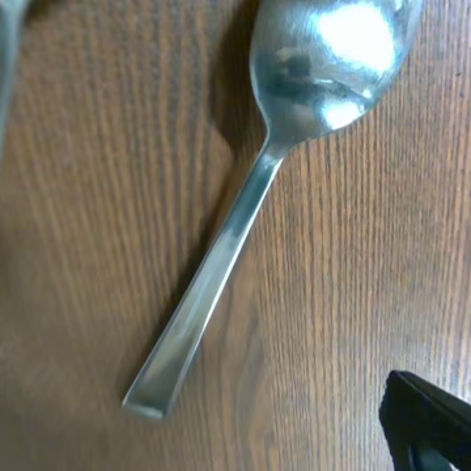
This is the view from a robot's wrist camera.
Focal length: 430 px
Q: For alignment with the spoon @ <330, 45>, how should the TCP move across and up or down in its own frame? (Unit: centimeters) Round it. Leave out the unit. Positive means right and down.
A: (4, -7)
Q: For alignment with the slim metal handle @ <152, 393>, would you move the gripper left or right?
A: left
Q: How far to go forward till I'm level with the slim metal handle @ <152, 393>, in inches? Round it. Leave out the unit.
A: 2
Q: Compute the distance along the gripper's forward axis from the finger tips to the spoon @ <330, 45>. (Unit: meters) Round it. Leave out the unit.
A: 0.04
